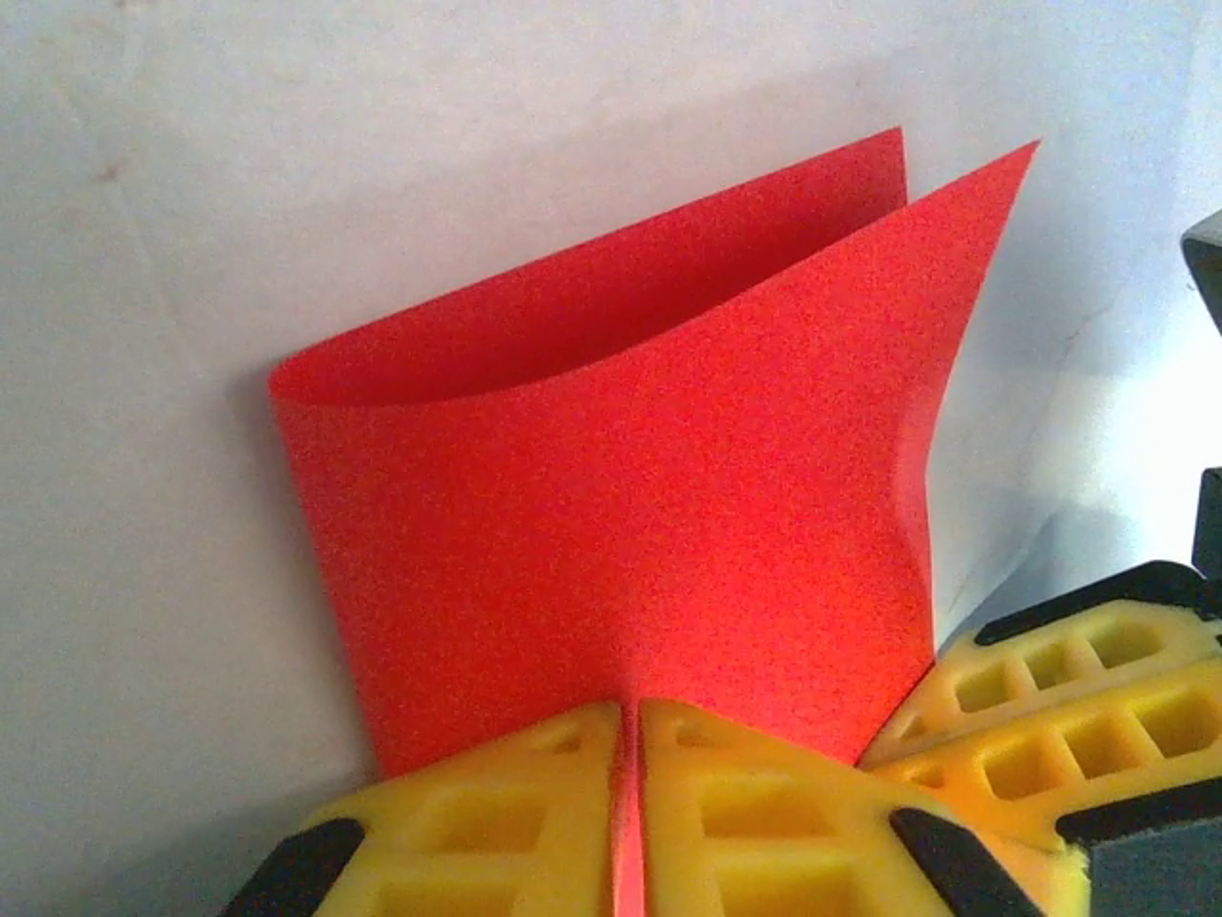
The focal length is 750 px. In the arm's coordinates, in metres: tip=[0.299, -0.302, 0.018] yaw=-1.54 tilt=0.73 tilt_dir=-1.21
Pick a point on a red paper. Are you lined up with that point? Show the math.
Red paper: at (621, 469)
Spot straight below the gripper: (618, 733)
Gap right in the picture ≈ -0.002 m
Gap up in the picture ≈ 0.036 m
Picture right, in the arm's axes = (cos(yaw), sin(yaw)) = (cos(-1.54), sin(-1.54)) = (0.031, -1.000)
Picture up, in the arm's axes = (-sin(yaw), cos(yaw)) = (1.000, 0.031)
Move = gap right · picture right + gap up · picture up = -0.002 · (0.031, -1.000) + 0.036 · (1.000, 0.031) = (0.036, 0.003) m
Goal = tip + move = (0.299, -0.302) + (0.036, 0.003) = (0.335, -0.299) m
Length of the move = √(0.036² + 0.003²) = 0.036 m
Lined up (within 0.02 m)? 0.036 ≥ 0.02, so no
